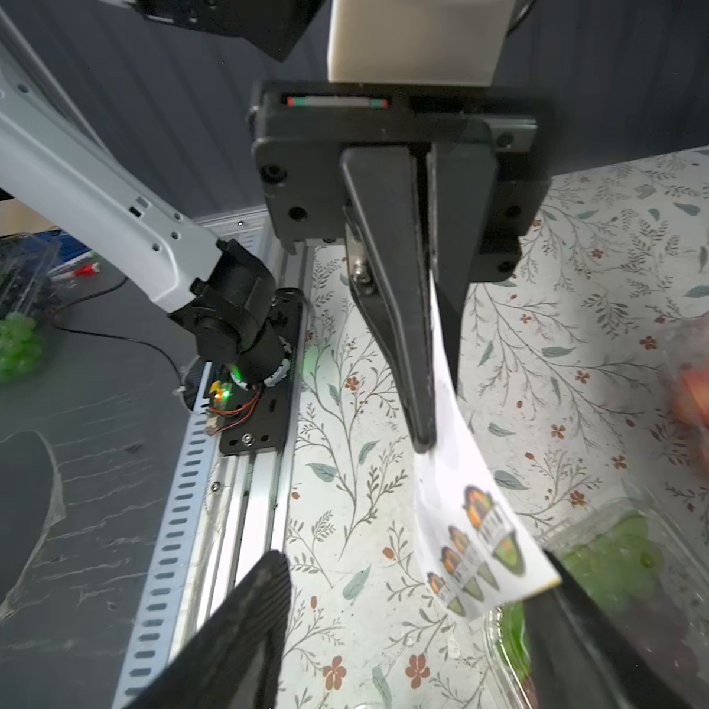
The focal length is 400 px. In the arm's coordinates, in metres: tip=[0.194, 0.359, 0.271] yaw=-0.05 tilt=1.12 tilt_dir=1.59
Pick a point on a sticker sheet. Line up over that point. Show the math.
Sticker sheet: at (481, 540)
Going straight down, the gripper lands at: (458, 644)
Gap right in the picture ~ 0.016 m
Gap up in the picture ~ 0.004 m
Picture right, in the arm's axes = (cos(yaw), sin(yaw)) = (cos(-0.05), sin(-0.05)) = (0.999, -0.050)
Picture up, in the arm's axes = (-sin(yaw), cos(yaw)) = (0.050, 0.999)
Move = gap right * picture right + gap up * picture up = 0.016 * (0.999, -0.050) + 0.004 * (0.050, 0.999) = (0.016, 0.003) m
Goal = tip + move = (0.194, 0.359) + (0.016, 0.003) = (0.210, 0.362) m
Distance to move = sqrt(0.016**2 + 0.003**2) = 0.016 m
Lined up before moving (within 0.02 m)? 0.016 < 0.02, so yes
